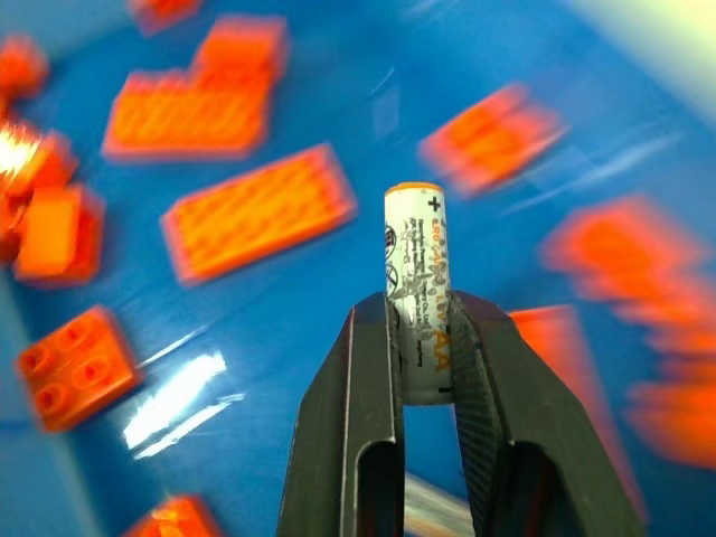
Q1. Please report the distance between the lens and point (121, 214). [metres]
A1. 0.180

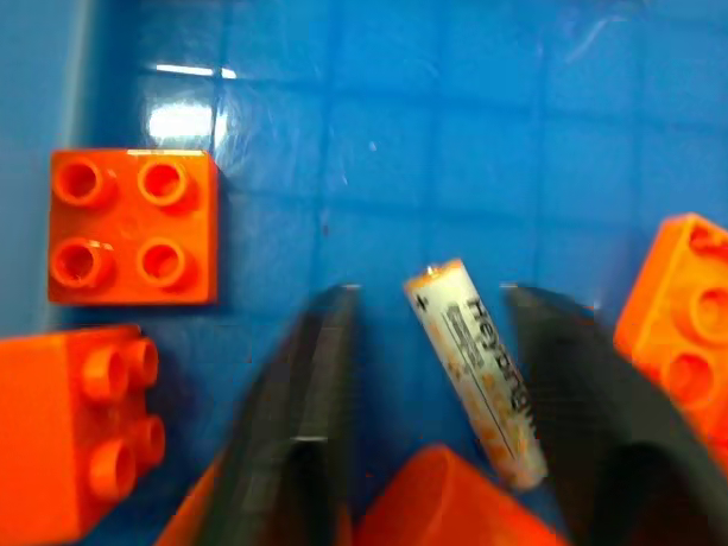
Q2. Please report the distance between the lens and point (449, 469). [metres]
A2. 0.084

